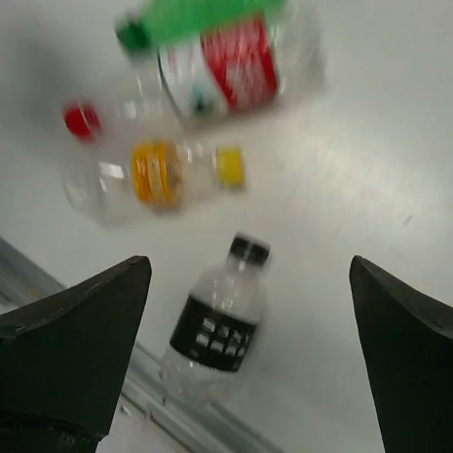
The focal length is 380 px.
> Imagine wiping the image blank with a sideways stroke beginning at the left border. Does the yellow-capped bottle seen at (114, 184) vanish ahead of the centre point?
yes
> A gripper heading camera-left to come level with the green bottle seen at (181, 10) halts here. Which error is this, stopped short or overshot?
stopped short
